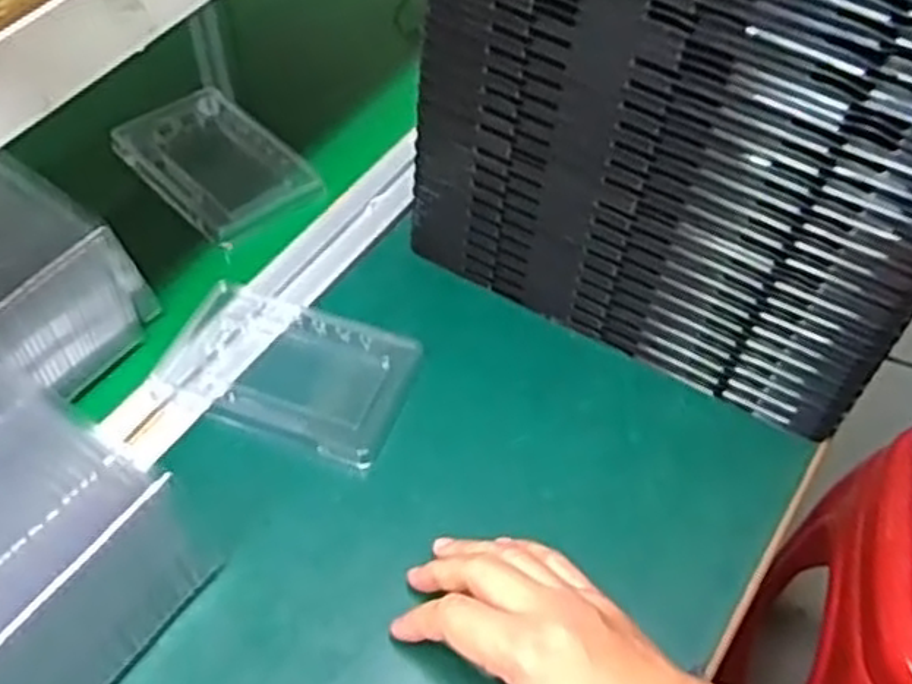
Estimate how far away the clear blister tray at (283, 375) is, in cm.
53.2
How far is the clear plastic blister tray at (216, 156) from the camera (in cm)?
62.8
